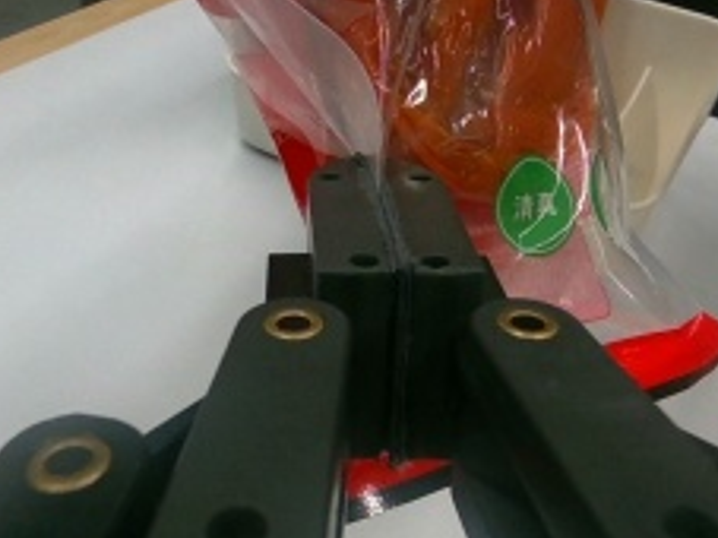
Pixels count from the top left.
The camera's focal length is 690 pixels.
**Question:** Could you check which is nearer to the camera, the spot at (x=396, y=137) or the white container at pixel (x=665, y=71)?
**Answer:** the spot at (x=396, y=137)

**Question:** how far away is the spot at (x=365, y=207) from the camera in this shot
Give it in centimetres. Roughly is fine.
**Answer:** 10 centimetres

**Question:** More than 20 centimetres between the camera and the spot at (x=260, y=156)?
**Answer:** yes

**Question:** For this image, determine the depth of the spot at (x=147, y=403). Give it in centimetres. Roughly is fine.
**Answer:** 25 centimetres

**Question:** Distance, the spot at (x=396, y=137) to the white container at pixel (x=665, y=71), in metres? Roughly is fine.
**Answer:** 0.30 metres

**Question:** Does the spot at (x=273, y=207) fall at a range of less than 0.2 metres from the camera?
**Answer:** no

